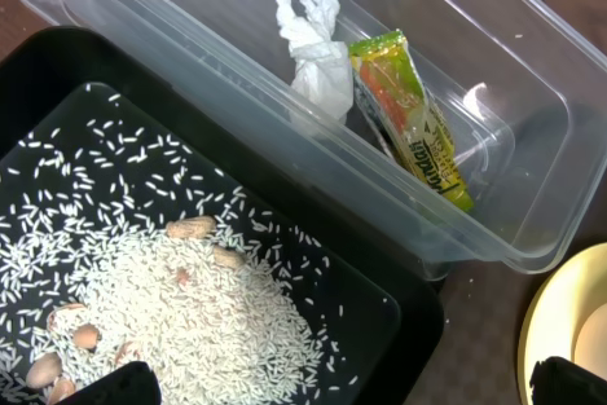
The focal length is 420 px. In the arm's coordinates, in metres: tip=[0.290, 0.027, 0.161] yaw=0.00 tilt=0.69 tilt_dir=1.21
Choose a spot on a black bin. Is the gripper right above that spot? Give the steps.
Black bin: pixel (3, 117)
Going straight down, the gripper lands at: (260, 337)
Gap right in the image ≈ -0.141 m
Gap up in the image ≈ 0.115 m
Image right, in the arm's axes = (cos(yaw), sin(yaw)) = (cos(0.00), sin(0.00)) = (1.000, 0.000)
Image up, in the arm's axes = (-sin(yaw), cos(yaw)) = (0.000, 1.000)
Move = gap right × image right + gap up × image up = -0.141 × (1.000, 0.000) + 0.115 × (0.000, 1.000) = (-0.141, 0.115) m
New position = tip + move = (0.290, 0.027) + (-0.141, 0.115) = (0.149, 0.142) m
Length of the move = √((-0.141)² + 0.115²) = 0.182 m
Lined up (within 0.02 m)? 0.182 ≥ 0.02, so no
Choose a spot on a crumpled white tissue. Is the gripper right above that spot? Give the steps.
Crumpled white tissue: pixel (312, 58)
Going straight down, the gripper lands at: (260, 337)
Gap right in the image ≈ 0.020 m
Gap up in the image ≈ 0.166 m
Image right, in the arm's axes = (cos(yaw), sin(yaw)) = (cos(0.00), sin(0.00)) = (1.000, 0.000)
Image up, in the arm's axes = (-sin(yaw), cos(yaw)) = (0.000, 1.000)
Move = gap right × image right + gap up × image up = 0.020 × (1.000, 0.000) + 0.166 × (0.000, 1.000) = (0.020, 0.166) m
New position = tip + move = (0.290, 0.027) + (0.020, 0.166) = (0.310, 0.193) m
Length of the move = √(0.020² + 0.166²) = 0.167 m
Lined up (within 0.02 m)? 0.167 ≥ 0.02, so no
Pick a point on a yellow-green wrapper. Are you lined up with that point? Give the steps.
Yellow-green wrapper: pixel (410, 117)
Going straight down, the gripper lands at: (260, 337)
Gap right in the image ≈ 0.089 m
Gap up in the image ≈ 0.143 m
Image right, in the arm's axes = (cos(yaw), sin(yaw)) = (cos(0.00), sin(0.00)) = (1.000, 0.000)
Image up, in the arm's axes = (-sin(yaw), cos(yaw)) = (0.000, 1.000)
Move = gap right × image right + gap up × image up = 0.089 × (1.000, 0.000) + 0.143 × (0.000, 1.000) = (0.089, 0.143) m
New position = tip + move = (0.290, 0.027) + (0.089, 0.143) = (0.379, 0.170) m
Length of the move = √(0.089² + 0.143²) = 0.168 m
Lined up (within 0.02 m)? 0.168 ≥ 0.02, so no
